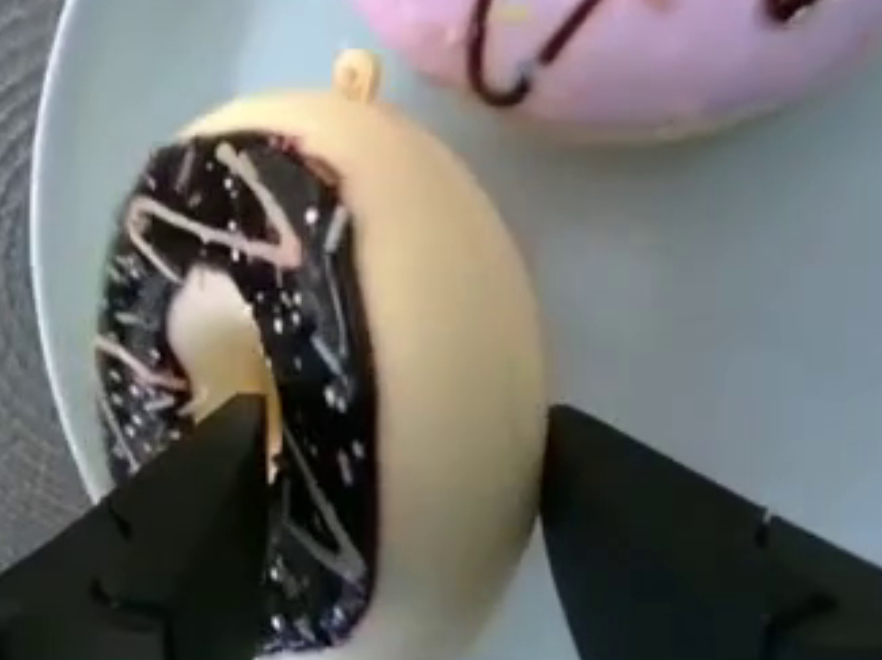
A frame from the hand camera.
Is the cream underside @ (476, 414) the wrong answer to 'which is more to the left in this image, the cream underside @ (476, 414) or the chocolate-frosted donut @ (302, 400)?'
A: yes
B: no
A

A curtain drawn sideways across the camera's view hides the chocolate-frosted donut @ (302, 400) sooner than the cream underside @ (476, 414). Was it drawn from the right or left?
A: right
B: left
B

